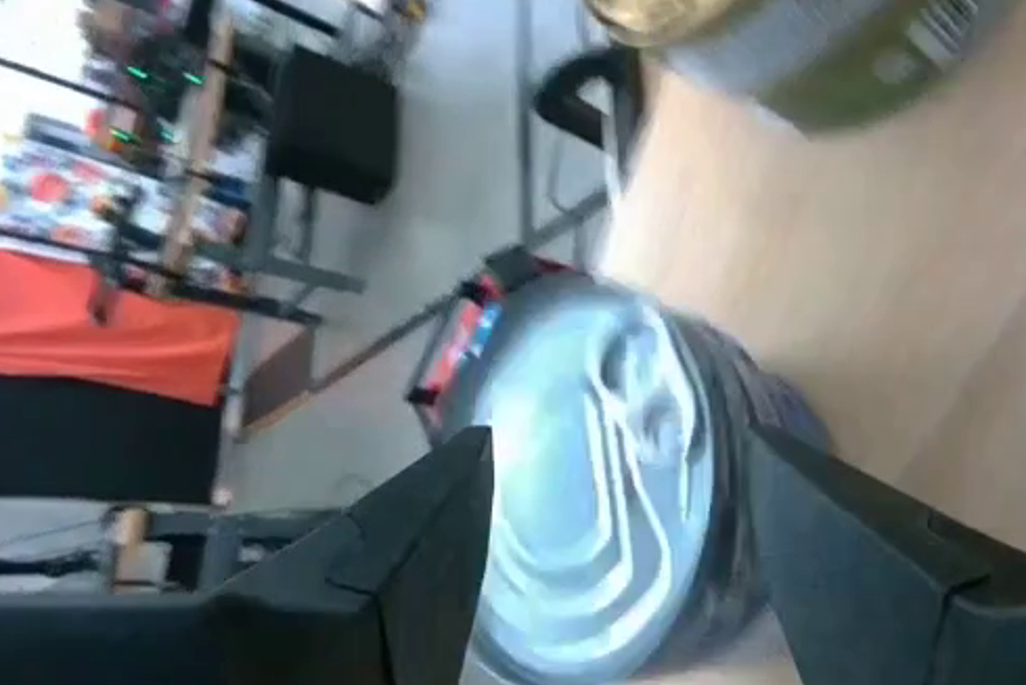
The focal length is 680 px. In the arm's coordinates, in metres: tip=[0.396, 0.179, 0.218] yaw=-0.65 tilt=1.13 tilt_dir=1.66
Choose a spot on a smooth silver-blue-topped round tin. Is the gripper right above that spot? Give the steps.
Smooth silver-blue-topped round tin: pixel (610, 491)
Going straight down, the gripper lands at: (688, 468)
Gap right in the picture ≈ -0.017 m
Gap up in the picture ≈ -0.002 m
Picture right, in the arm's axes = (cos(yaw), sin(yaw)) = (cos(-0.65), sin(-0.65)) = (0.796, -0.605)
Picture up, in the arm's axes = (-sin(yaw), cos(yaw)) = (0.605, 0.796)
Move = gap right × picture right + gap up × picture up = -0.017 × (0.796, -0.605) + (-0.002) × (0.605, 0.796) = (-0.015, 0.009) m
New position = tip + move = (0.396, 0.179) + (-0.015, 0.009) = (0.381, 0.188) m
Length of the move = √((-0.015)² + 0.009²) = 0.017 m
Lined up (within 0.02 m)? 0.017 < 0.02, so yes
